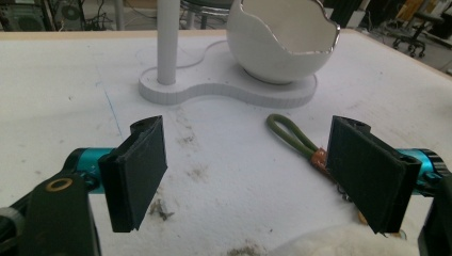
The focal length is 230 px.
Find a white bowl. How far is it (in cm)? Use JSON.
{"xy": [283, 34], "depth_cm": 33.2}
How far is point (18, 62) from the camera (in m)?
0.256
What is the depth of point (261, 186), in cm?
19.6
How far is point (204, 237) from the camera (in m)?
0.155
